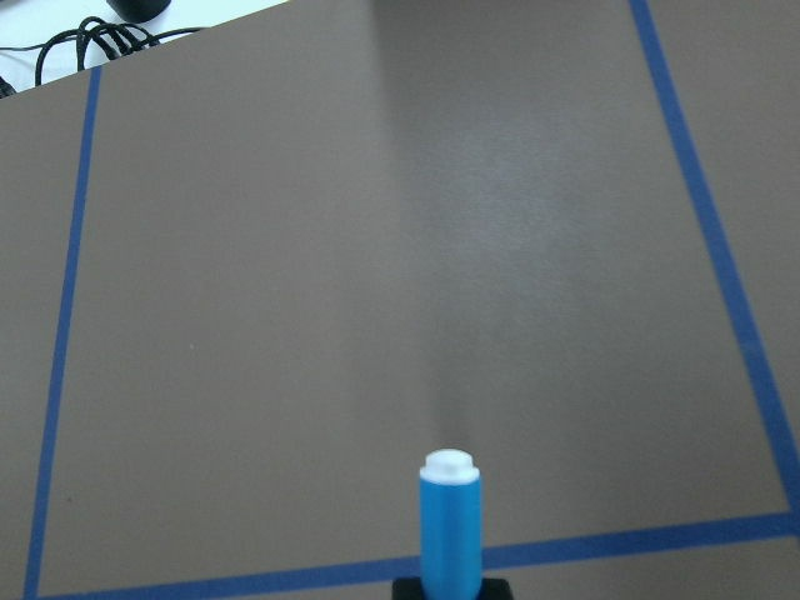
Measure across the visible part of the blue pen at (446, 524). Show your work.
Actual span ≈ 1.5 cm
Edge pixels: (422, 524), (480, 524)
Span in pixels = 480 − 422 = 58 px
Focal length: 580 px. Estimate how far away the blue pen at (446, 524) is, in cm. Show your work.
Depth = focal length × actual span ÷ span in pixels = 580 × 1.5 ÷ 58 = 15.0 cm
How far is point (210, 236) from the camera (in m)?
0.385
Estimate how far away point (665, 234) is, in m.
0.308
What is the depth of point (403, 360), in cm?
32.1
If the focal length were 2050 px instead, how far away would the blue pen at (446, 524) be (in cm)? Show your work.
Depth = focal length × actual span ÷ span in pixels = 2050 × 1.5 ÷ 58 = 53.0 cm
